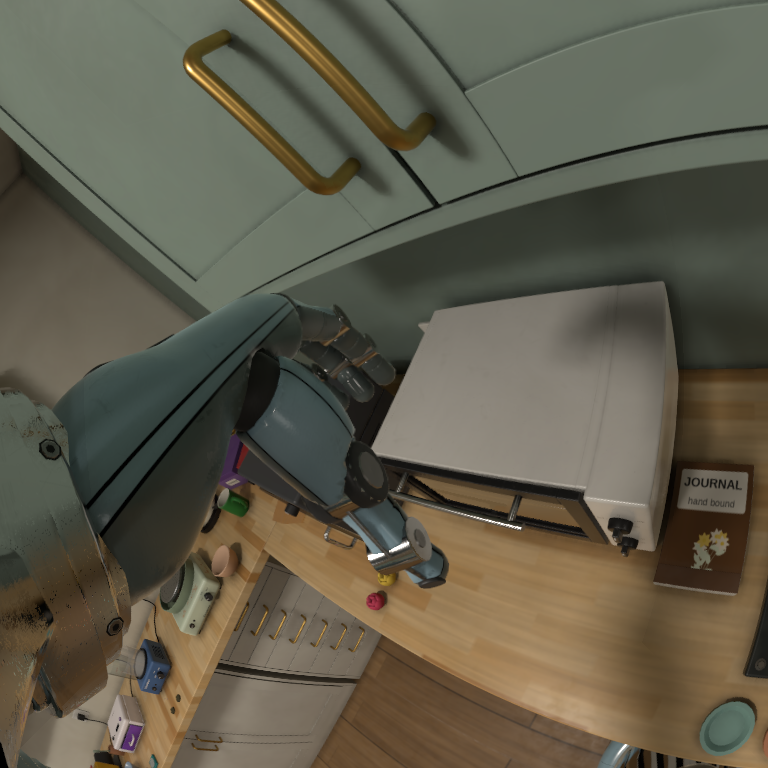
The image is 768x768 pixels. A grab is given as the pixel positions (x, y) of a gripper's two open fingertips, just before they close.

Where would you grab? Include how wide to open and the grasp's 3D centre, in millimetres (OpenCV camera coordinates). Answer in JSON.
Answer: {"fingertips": [[375, 614], [381, 589]], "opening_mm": 57, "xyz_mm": [-11, 465, 724]}

